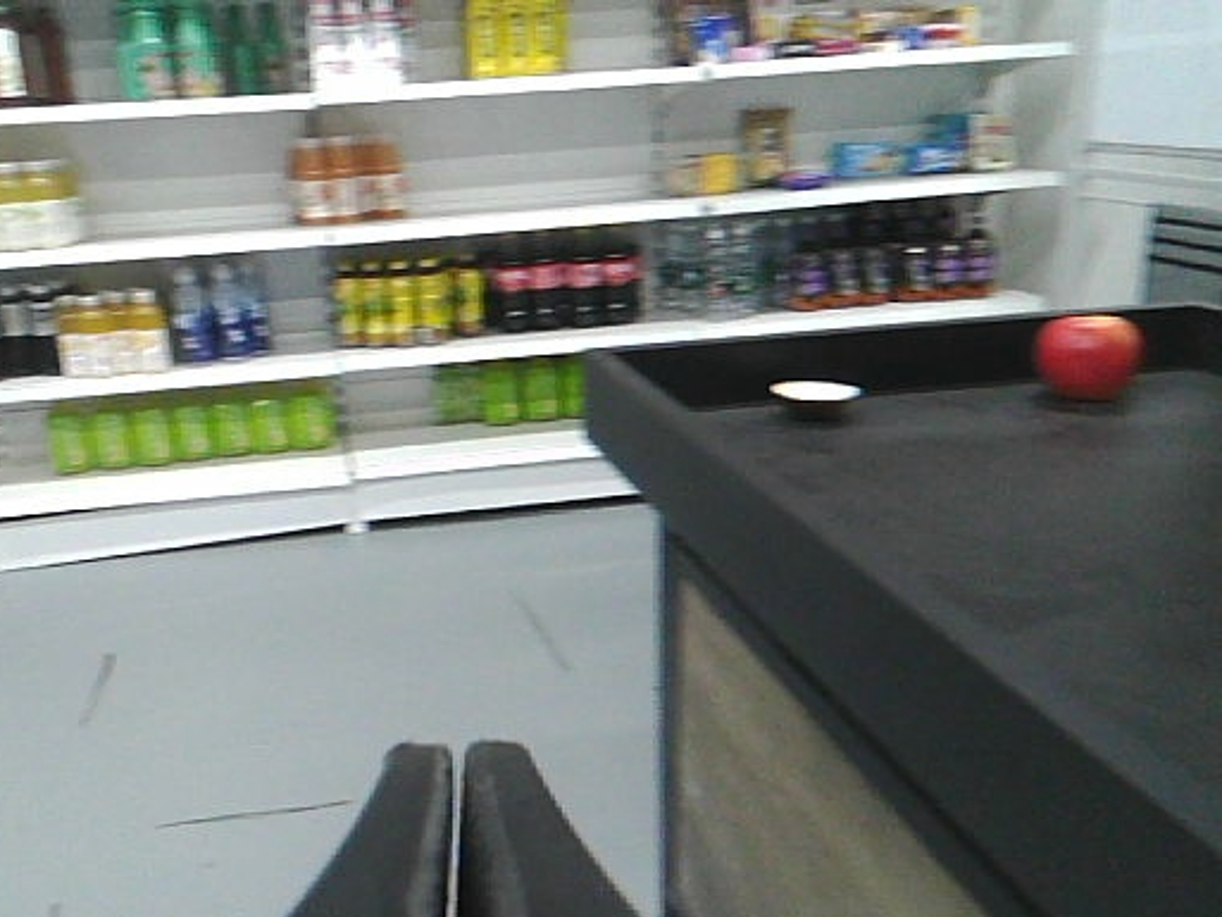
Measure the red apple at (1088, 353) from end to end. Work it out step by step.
Physical size ≈ 8.5 cm
Endpoints: (1088, 315), (1088, 398)
Apparent size = 398 − 315 = 83 px
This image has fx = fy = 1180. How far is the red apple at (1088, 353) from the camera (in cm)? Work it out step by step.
Depth = focal length × physical size / apparent size = 1180 × 8.5 / 83 = 120.8 cm
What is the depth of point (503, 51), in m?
2.716
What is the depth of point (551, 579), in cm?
257.7
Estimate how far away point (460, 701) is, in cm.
208.4
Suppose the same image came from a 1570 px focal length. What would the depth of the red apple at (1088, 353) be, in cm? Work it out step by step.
Depth = focal length × physical size / apparent size = 1570 × 8.5 / 83 = 160.8 cm
